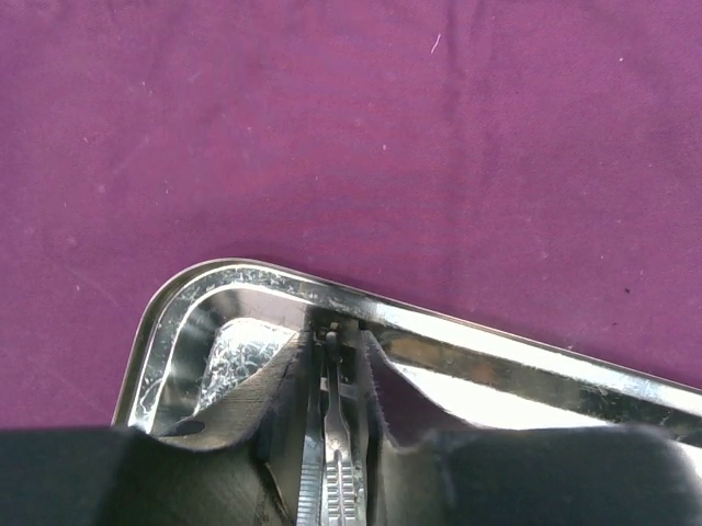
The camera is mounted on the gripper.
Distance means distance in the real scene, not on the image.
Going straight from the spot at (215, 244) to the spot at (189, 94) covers 2.1 inches.
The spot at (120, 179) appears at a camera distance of 5.9 inches.
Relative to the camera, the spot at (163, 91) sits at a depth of 5.9 inches.
